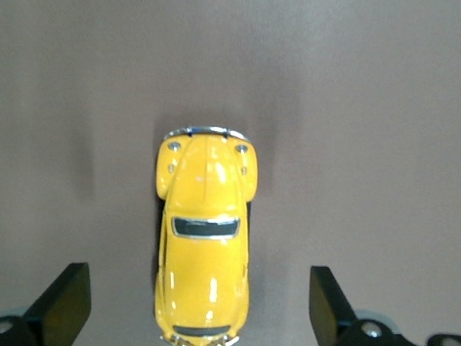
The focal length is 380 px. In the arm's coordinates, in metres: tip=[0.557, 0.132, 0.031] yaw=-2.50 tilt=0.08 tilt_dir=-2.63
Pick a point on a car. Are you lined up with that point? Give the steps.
Car: pixel (203, 237)
Where the gripper would land: (203, 274)
Gap right in the image ≈ 0.001 m
Gap up in the image ≈ 0.016 m
Image right, in the arm's axes = (cos(yaw), sin(yaw)) = (cos(-2.50), sin(-2.50)) = (-0.801, -0.598)
Image up, in the arm's axes = (-sin(yaw), cos(yaw)) = (0.598, -0.801)
Move = gap right · image right + gap up · image up = 0.001 · (-0.801, -0.598) + 0.016 · (0.598, -0.801) = (0.009, -0.013) m
Goal = tip + move = (0.557, 0.132) + (0.009, -0.013) = (0.566, 0.119) m
Distance to move = √(0.009² + (-0.013)²) = 0.016 m
Lined up (within 0.02 m)? 0.016 < 0.02, so yes
